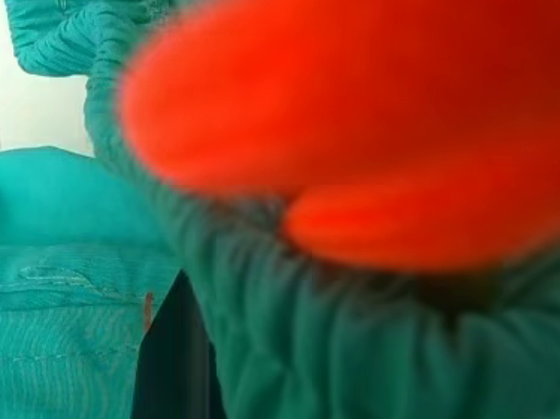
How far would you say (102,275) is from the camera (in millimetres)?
121

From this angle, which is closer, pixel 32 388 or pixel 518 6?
pixel 518 6

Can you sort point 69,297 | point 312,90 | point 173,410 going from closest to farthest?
point 173,410, point 312,90, point 69,297

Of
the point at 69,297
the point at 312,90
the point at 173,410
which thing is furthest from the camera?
the point at 69,297

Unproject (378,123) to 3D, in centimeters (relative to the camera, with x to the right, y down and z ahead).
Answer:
(1.4, -1.2, 8.5)

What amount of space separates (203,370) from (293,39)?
5.1cm

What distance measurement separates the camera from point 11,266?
127mm

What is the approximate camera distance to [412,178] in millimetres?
85

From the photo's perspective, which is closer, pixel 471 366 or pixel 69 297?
pixel 471 366

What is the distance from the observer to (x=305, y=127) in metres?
0.088

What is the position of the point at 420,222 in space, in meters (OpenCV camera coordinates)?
(0.019, 0.002, 0.084)

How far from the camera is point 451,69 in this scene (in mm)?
81

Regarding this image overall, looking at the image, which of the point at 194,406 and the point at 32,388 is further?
the point at 32,388

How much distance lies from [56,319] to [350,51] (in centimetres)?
8.0

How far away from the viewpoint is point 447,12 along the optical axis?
80 mm

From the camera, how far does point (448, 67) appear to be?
0.081 metres

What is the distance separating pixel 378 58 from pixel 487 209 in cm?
2.6

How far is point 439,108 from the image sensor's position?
0.082 metres

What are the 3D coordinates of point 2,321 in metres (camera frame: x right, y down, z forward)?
(-0.059, 0.024, 0.121)

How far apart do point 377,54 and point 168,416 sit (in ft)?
0.181

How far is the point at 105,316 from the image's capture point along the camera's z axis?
11.7cm

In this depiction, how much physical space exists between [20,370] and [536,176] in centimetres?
10.0
